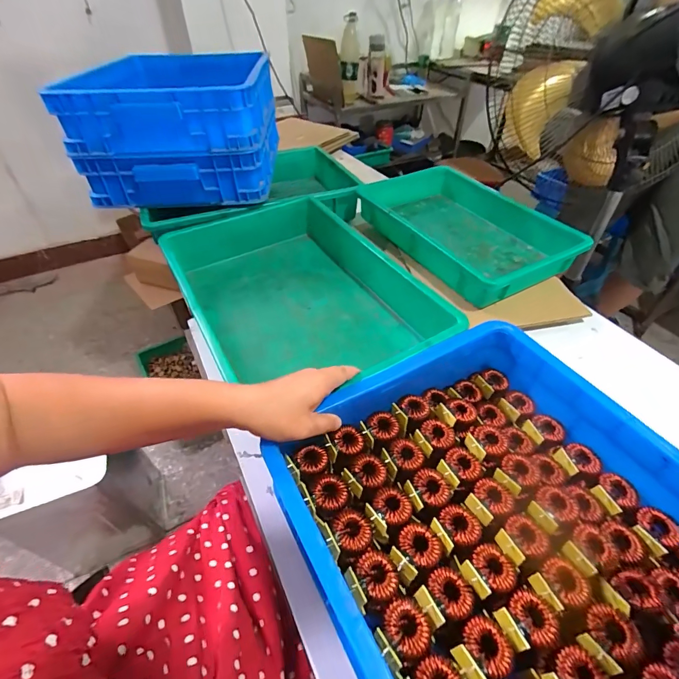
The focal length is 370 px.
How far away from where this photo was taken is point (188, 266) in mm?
643

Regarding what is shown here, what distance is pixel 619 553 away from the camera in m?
0.320

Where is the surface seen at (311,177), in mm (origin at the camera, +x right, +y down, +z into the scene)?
(-72, -413, 936)

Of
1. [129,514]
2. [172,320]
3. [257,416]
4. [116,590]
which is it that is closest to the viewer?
[257,416]

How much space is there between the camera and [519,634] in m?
0.266

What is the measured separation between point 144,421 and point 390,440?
9.03 inches

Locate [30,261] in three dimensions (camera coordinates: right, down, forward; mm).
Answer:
(-1452, -364, 1725)

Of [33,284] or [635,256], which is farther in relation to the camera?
[33,284]

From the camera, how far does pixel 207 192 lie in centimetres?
65.8

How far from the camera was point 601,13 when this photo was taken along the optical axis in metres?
0.631

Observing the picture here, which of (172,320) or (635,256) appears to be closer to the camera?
(635,256)

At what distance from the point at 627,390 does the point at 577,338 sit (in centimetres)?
10.1

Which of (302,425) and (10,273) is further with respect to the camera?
(10,273)

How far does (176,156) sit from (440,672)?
2.410 ft

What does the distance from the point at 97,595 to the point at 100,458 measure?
46.3 centimetres

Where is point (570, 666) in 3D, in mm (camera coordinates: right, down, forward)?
(161, 228, 256)

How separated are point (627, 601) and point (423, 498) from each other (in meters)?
0.163

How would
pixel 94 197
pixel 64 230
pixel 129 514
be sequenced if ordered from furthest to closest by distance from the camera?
pixel 64 230 > pixel 129 514 > pixel 94 197

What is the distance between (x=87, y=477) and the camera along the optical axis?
74.7 centimetres

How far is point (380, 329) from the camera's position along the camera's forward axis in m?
0.555

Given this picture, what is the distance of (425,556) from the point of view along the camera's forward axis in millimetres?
303

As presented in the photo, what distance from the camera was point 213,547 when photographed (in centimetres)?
45.9

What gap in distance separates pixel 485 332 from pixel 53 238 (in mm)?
2019
